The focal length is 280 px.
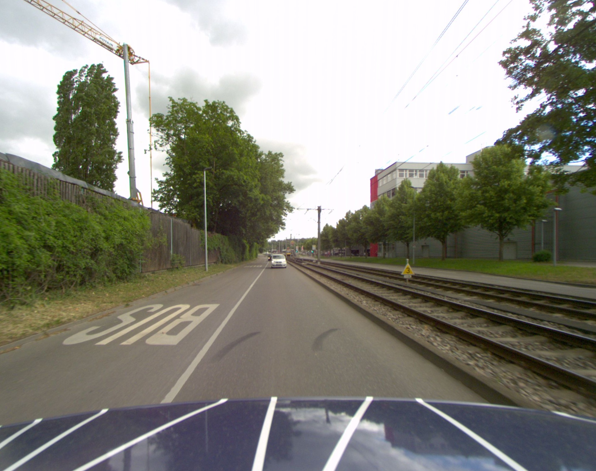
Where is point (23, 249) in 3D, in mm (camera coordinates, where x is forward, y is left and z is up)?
(5496, 5867, -299)

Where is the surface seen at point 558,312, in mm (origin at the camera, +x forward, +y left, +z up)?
(8186, -7006, -2133)

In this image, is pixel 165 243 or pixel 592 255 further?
pixel 592 255

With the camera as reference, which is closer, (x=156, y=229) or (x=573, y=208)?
(x=156, y=229)

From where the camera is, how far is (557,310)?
8.53 m

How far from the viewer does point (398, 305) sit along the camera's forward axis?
905 centimetres

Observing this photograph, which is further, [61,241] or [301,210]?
[301,210]

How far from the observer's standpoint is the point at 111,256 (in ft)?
29.3

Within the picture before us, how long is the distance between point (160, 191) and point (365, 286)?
33.5 m

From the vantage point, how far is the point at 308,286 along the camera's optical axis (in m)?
13.8

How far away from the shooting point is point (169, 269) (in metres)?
16.0

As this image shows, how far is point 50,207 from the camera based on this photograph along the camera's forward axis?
23.3ft

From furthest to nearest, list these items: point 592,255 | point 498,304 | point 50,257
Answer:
1. point 592,255
2. point 498,304
3. point 50,257

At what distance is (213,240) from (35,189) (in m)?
20.0

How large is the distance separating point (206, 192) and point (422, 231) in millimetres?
30123

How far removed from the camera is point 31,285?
239 inches

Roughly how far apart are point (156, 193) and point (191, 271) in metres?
24.4

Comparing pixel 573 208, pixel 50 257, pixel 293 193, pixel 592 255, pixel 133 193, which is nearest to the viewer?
pixel 50 257

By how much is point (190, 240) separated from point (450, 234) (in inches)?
1372

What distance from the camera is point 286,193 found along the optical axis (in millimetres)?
42682

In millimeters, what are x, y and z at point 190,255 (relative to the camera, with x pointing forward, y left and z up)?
(19829, 7936, -1480)

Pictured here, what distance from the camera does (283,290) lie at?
12.4m

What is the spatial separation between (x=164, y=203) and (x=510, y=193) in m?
40.2
